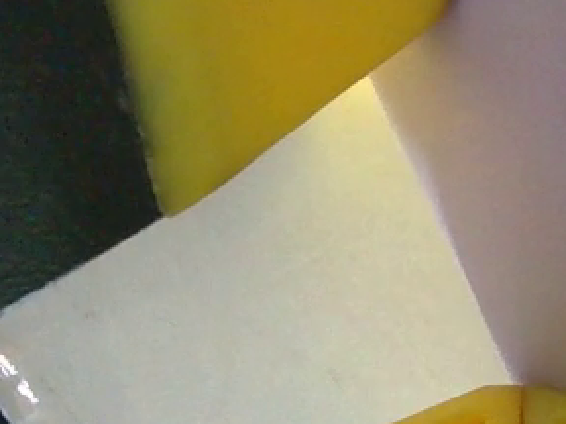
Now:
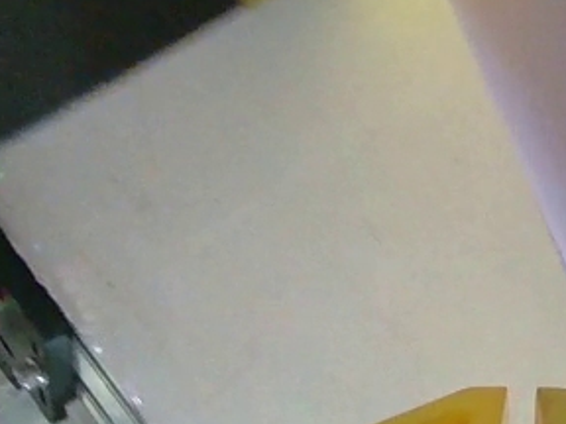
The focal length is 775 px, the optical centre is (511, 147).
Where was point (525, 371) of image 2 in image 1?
out of view
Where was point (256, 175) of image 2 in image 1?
[205, 300]
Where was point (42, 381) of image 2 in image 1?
out of view
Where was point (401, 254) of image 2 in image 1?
[361, 402]
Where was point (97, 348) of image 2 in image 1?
out of view
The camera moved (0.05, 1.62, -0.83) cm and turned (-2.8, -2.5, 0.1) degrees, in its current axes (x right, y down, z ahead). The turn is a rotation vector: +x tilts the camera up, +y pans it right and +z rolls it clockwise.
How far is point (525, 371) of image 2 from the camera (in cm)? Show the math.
Match in image 1: out of view, so can't triangulate
Estimated depth ≈ 12.2 cm
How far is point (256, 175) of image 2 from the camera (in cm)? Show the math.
Match in image 1: (205, 300)
Lens distortion: small
Without the rotation = (205, 300) rotated by (2.8, 2.5, -0.1) degrees = (246, 259)
Shift in y = 259 - 175 = 84 px
Pixels from centre = 259 - 147 = 112 px
Depth = (focal length * move down - pixels from centre * move ahead) / shift = (775 * 1.62 - 112 * (-0.83)) / 84 = (1255.5 - (-92.96)) / 84 = 1348.46 / 84 = 16.1 cm
